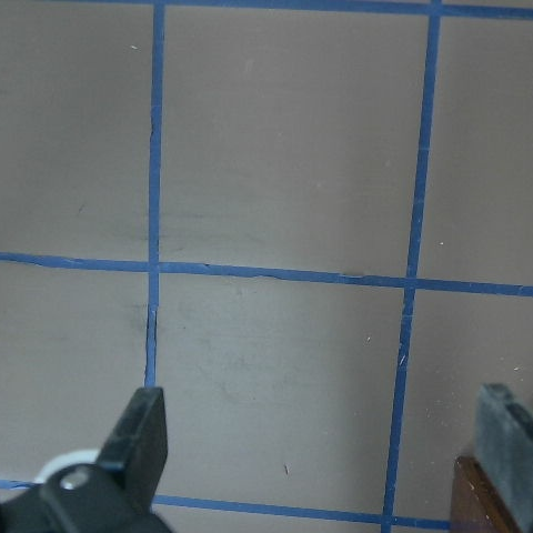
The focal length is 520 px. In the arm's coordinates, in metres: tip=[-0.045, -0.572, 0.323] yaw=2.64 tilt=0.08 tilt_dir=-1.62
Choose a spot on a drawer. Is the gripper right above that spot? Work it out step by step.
Drawer: pixel (474, 500)
Spot straight below the gripper: (317, 261)
Error right in the picture: about 0.130 m
Error up in the picture: about -0.195 m
Picture right, in the arm's axes = (cos(yaw), sin(yaw)) = (cos(2.64), sin(2.64)) = (-0.877, 0.481)
Picture up, in the arm's axes = (-sin(yaw), cos(yaw)) = (-0.481, -0.877)
Move = error right * picture right + error up * picture up = 0.130 * (-0.877, 0.481) + (-0.195) * (-0.481, -0.877) = (-0.020, 0.234) m
Target = tip + move = (-0.045, -0.572) + (-0.020, 0.234) = (-0.065, -0.338) m
Length of the move = sqrt((-0.020)^2 + 0.234^2) = 0.235 m
Lined up (within 0.02 m)? 0.235 >= 0.02, so no
